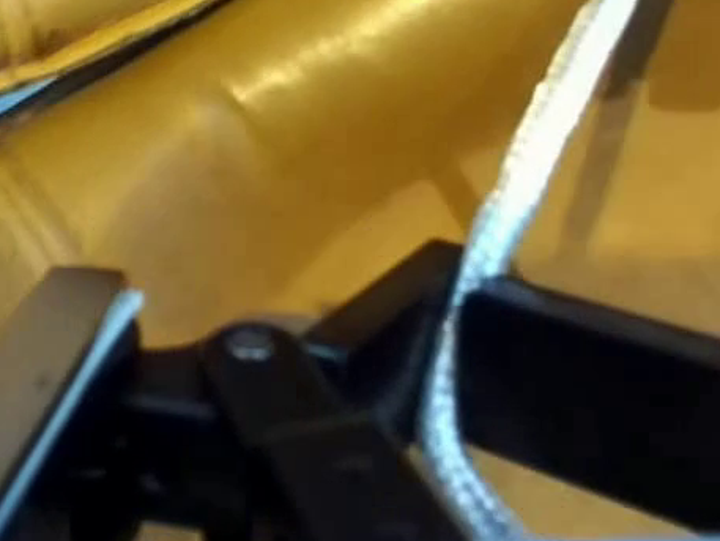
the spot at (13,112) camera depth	25.3 cm.
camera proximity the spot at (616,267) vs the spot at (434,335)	The spot at (434,335).
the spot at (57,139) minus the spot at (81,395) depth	13.5 cm.
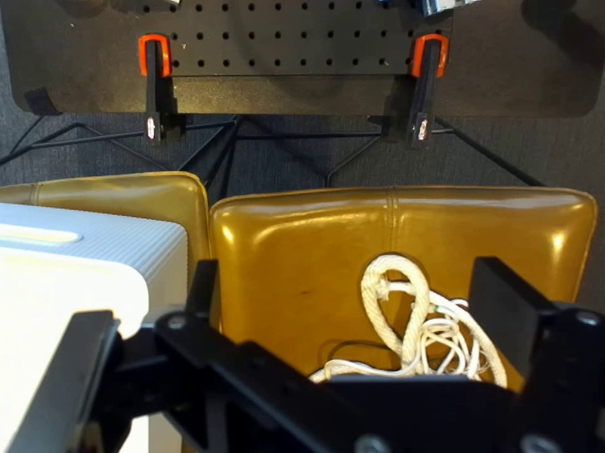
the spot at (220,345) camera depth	9.9 cm.
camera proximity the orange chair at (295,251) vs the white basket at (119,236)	The white basket.
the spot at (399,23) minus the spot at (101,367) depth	35.5 cm.
